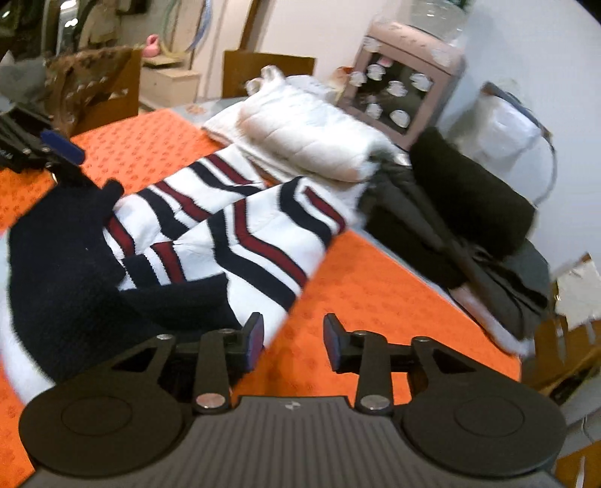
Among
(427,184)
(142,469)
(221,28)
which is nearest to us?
(142,469)

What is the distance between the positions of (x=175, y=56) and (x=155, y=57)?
0.219m

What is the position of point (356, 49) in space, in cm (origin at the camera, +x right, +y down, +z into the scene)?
(22.2, -73.8, 79.9)

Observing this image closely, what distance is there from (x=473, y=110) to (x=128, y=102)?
0.924 m

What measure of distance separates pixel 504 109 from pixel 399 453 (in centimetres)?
66.7

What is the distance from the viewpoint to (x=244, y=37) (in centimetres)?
231.5

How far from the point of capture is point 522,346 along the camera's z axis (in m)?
0.290

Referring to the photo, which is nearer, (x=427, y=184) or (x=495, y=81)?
(x=427, y=184)

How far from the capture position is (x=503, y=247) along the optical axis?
0.898ft

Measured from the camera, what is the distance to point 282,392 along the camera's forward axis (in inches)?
8.08

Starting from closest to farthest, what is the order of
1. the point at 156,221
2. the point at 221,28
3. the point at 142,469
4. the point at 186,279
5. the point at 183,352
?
1. the point at 142,469
2. the point at 183,352
3. the point at 186,279
4. the point at 156,221
5. the point at 221,28

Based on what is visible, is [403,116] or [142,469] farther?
[403,116]

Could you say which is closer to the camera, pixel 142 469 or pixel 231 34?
pixel 142 469

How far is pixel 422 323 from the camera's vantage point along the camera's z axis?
30.1 cm

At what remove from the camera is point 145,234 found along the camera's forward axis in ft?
0.717

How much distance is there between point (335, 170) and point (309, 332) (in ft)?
0.633

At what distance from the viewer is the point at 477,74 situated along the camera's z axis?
1.997ft

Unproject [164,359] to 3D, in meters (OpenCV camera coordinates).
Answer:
(-0.037, 0.030, 0.069)

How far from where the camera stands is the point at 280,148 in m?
0.353

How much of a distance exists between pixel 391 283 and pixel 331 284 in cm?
8.4

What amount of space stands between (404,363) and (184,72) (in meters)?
3.003

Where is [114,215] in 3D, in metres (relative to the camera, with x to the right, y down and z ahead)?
(-0.166, -0.036, 0.219)

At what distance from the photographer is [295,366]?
0.226 metres
